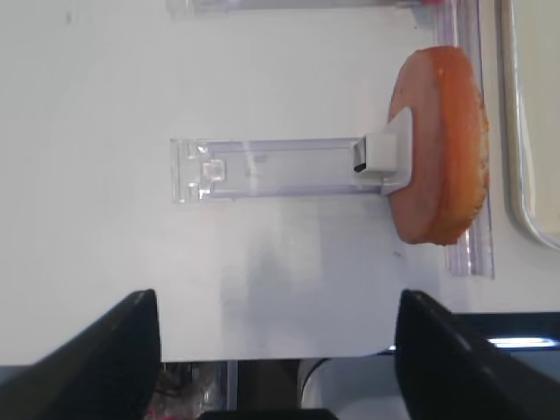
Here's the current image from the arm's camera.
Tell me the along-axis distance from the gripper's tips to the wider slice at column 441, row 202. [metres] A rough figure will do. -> Roughly 0.07 m ahead of the tips.
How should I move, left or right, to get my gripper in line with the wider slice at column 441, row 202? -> It's right for the wider slice at column 441, row 202.
